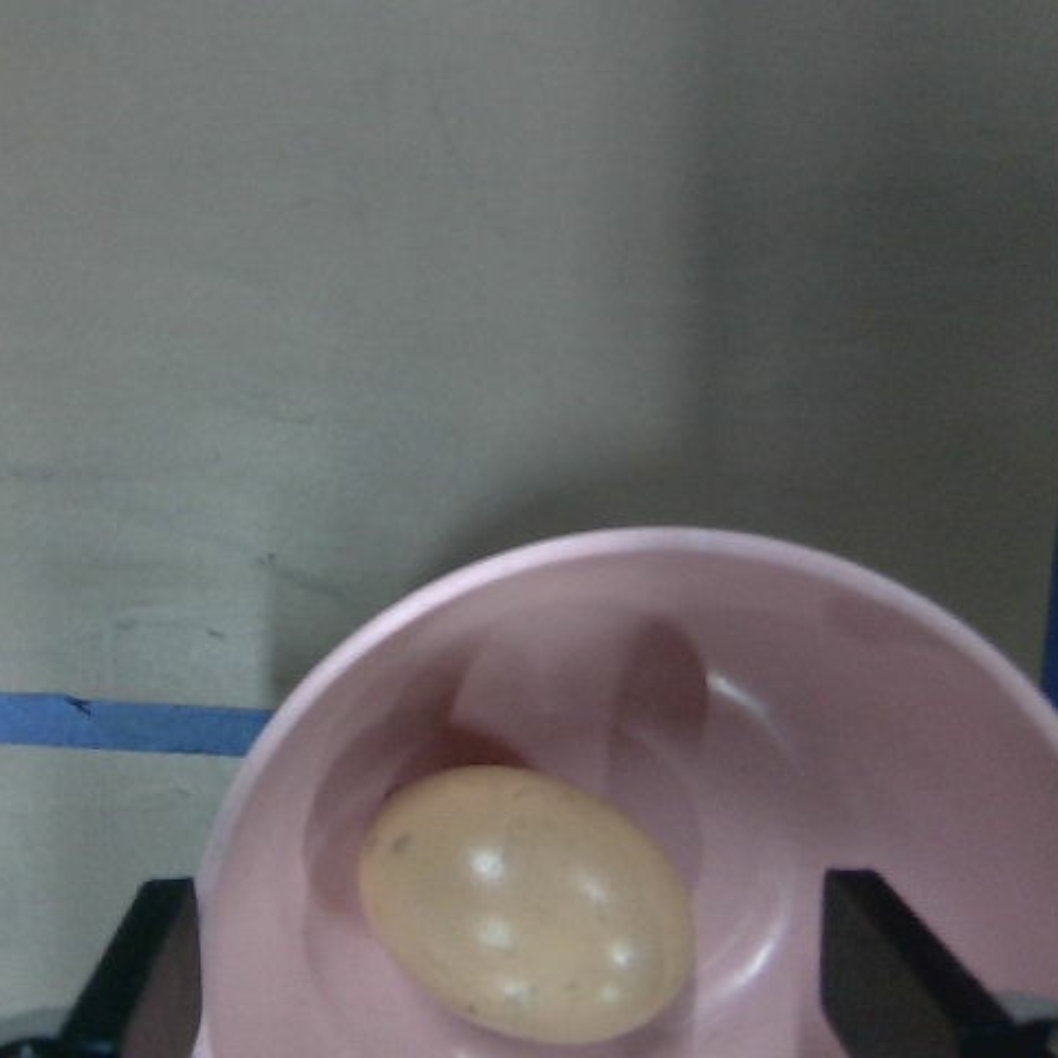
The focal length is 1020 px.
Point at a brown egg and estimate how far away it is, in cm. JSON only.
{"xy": [516, 893], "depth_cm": 16.8}
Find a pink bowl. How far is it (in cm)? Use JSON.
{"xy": [776, 706], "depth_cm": 18.4}
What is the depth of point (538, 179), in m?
0.189
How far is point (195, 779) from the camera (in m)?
0.203
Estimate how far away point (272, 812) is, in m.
0.161
